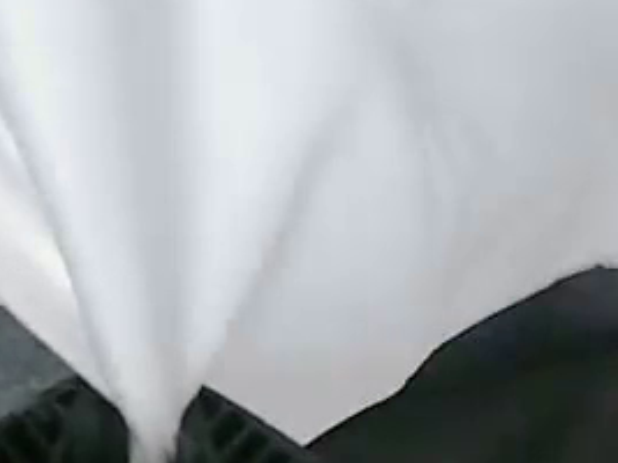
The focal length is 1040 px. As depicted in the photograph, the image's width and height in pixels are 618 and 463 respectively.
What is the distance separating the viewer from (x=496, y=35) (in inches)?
8.62

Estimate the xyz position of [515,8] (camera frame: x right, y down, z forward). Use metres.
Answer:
(0.042, -0.046, 0.220)

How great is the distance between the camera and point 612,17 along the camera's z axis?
231 millimetres

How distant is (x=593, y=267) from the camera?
0.272m

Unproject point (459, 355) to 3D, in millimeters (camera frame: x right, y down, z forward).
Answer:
(38, 31, 270)

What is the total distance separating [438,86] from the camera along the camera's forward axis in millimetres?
211

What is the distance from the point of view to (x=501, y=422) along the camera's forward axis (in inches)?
9.74

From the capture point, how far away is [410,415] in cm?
24.8

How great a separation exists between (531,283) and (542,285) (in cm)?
2.3

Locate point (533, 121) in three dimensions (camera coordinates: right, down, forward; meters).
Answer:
(0.047, -0.023, 0.227)

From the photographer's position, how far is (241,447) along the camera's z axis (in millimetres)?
115

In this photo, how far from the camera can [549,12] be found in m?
0.224

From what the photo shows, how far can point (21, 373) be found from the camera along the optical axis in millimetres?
236
